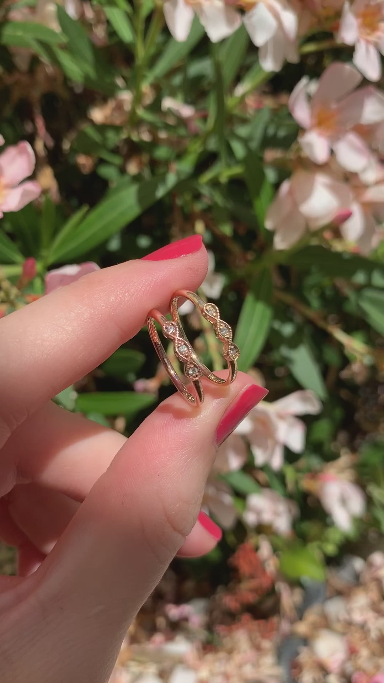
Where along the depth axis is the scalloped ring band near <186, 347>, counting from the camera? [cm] It's about 10.7 cm away.
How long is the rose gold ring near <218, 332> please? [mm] About 19 mm, I think.
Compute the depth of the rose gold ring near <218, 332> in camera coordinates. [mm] 113 mm or so.
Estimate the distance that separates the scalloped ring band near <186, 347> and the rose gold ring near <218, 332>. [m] 0.009 m or so.
